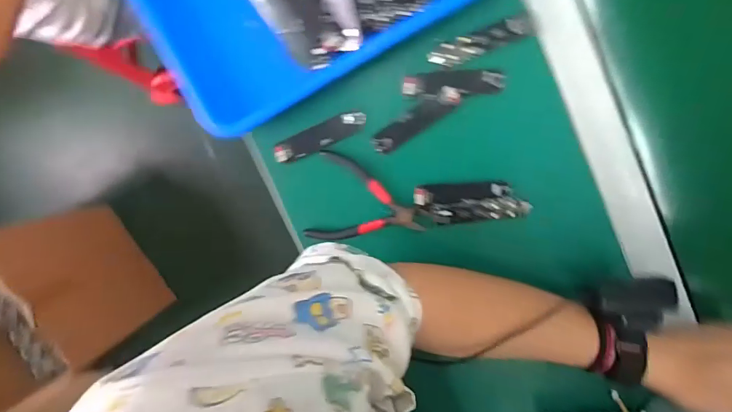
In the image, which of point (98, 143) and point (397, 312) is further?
point (98, 143)

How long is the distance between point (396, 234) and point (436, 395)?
0.195 m

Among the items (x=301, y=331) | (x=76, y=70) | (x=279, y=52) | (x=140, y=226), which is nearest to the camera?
(x=301, y=331)

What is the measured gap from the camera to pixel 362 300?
29.5 cm

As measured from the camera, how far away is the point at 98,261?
109.7cm

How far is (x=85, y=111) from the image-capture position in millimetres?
1337

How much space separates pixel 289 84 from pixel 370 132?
0.093 meters

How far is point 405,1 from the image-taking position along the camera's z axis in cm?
36.6

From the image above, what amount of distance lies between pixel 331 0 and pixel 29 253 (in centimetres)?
96.9

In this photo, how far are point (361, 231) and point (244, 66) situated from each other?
7.75 inches

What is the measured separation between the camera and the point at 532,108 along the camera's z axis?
41.2cm

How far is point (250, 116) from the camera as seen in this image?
0.403 m

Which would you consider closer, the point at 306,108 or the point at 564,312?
the point at 564,312

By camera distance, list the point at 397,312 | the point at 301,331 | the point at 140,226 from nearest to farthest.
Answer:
the point at 301,331, the point at 397,312, the point at 140,226

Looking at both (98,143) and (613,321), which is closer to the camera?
(613,321)

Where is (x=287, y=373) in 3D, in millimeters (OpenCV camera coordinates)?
(-34, 73, 182)

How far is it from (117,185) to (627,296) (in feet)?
4.996

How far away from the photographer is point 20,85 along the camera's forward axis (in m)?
1.239

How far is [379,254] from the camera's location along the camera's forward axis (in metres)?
0.528

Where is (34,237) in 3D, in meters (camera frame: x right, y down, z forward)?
(-0.751, 0.072, 0.947)

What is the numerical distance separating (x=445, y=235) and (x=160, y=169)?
1.279 meters

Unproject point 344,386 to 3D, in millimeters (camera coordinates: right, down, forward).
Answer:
(-11, 91, 212)

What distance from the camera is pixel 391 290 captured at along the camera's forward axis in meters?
0.326
